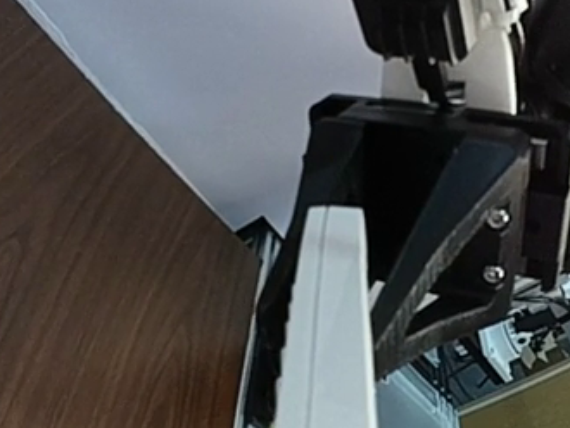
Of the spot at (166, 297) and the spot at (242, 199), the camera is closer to the spot at (166, 297).
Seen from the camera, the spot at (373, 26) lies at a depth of 0.175m.
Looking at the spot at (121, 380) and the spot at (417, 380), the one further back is the spot at (417, 380).
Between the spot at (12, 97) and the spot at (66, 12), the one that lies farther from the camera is the spot at (66, 12).
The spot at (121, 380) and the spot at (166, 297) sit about 0.121m from each other.
